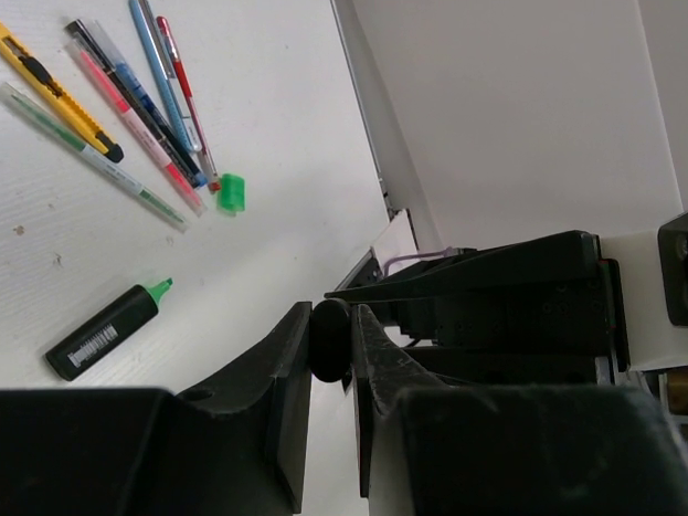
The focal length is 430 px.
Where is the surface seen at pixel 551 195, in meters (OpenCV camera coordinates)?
(0.376, -0.114, 0.775)

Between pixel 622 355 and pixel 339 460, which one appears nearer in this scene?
pixel 622 355

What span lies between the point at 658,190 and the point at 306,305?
80.4 centimetres

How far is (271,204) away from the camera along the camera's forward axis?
48.2cm

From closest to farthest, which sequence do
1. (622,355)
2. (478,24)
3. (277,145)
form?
(622,355) < (277,145) < (478,24)

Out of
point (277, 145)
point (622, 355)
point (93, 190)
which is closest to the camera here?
point (622, 355)

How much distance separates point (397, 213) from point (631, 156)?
1.336 feet

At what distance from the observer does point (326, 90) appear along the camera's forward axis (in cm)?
63.4

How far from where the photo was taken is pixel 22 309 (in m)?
0.254

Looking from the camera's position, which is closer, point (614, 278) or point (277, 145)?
point (614, 278)

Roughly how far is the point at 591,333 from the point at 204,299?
302 millimetres

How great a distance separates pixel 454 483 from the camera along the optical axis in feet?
0.098

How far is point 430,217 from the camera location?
0.865m

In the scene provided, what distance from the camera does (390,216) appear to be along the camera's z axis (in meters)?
0.817

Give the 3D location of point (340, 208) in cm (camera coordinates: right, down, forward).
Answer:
(-0.5, -7.2, 63.0)

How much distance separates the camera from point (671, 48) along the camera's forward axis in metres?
0.658

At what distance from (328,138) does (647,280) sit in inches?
20.24

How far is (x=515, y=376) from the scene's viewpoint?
0.190 metres

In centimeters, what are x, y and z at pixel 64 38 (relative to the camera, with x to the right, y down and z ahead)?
(-19.1, -15.0, 29.6)

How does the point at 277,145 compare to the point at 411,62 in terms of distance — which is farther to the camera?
the point at 411,62

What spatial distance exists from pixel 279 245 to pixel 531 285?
329mm

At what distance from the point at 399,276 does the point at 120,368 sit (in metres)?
0.209

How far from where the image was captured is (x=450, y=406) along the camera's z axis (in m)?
0.033
